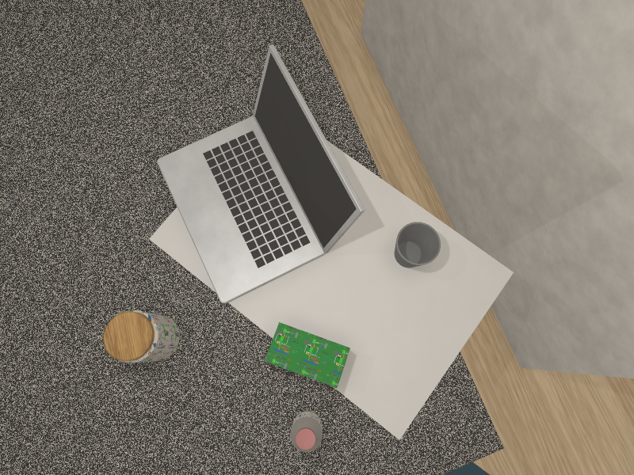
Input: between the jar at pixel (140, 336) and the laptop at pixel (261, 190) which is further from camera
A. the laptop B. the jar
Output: A. the laptop
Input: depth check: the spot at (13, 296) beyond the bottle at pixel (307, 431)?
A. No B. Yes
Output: B. Yes
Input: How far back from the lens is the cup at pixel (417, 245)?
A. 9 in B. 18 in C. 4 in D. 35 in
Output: D. 35 in
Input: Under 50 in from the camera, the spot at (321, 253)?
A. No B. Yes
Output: B. Yes
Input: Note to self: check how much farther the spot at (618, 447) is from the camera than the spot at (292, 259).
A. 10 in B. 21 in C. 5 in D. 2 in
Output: B. 21 in
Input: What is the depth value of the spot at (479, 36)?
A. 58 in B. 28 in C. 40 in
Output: C. 40 in
